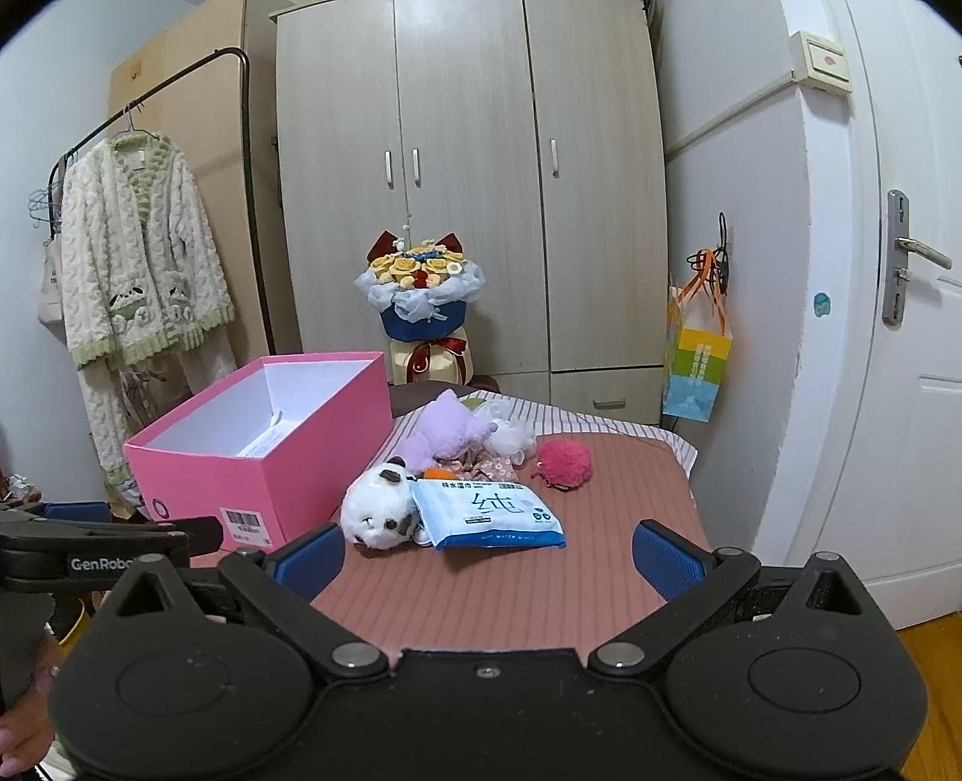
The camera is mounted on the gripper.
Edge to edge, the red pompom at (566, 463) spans 0.060 m.
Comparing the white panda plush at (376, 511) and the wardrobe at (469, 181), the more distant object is the wardrobe.
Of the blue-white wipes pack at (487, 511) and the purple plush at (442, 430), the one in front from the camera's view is the blue-white wipes pack.
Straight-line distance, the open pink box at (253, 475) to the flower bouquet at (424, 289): 0.661 m.
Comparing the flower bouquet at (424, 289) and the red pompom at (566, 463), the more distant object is the flower bouquet.
